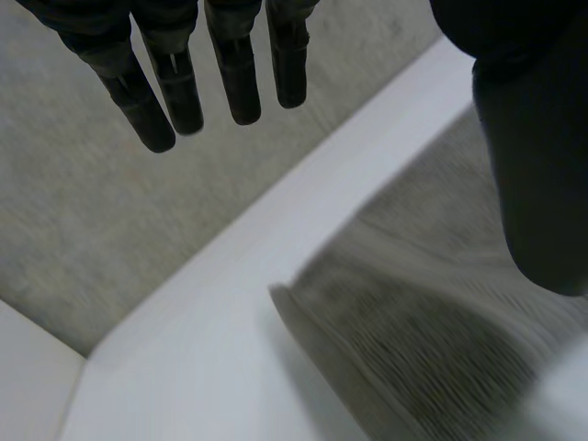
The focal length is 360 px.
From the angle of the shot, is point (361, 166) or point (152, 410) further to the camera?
point (361, 166)

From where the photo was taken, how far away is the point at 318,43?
0.606 m

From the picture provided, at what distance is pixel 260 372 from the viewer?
27.7 centimetres

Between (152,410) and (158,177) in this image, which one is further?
(158,177)

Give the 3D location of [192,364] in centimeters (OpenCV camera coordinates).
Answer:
(-9.9, 13.6, 34.6)

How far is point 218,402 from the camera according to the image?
280 mm

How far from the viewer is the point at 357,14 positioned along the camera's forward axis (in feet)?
2.022

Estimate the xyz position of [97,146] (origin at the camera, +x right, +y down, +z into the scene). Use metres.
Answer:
(-0.293, -0.114, 0.532)

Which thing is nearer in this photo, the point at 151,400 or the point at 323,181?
the point at 151,400

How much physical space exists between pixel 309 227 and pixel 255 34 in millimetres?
345

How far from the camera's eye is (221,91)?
0.572 metres

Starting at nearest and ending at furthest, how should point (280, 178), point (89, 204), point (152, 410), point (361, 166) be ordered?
point (152, 410), point (361, 166), point (89, 204), point (280, 178)

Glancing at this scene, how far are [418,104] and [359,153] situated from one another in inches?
4.45

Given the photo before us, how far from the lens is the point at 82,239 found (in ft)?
1.815

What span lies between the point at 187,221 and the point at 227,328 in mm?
288

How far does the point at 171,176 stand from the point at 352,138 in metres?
0.295

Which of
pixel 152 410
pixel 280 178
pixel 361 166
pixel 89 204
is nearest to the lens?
pixel 152 410

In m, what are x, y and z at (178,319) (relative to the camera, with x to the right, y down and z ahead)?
(-0.145, 0.120, 0.450)

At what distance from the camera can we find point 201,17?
0.538 metres

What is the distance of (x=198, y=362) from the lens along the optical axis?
1.120 ft

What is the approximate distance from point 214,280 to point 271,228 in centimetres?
10.3

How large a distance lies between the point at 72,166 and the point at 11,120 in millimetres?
91

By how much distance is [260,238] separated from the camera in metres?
0.492
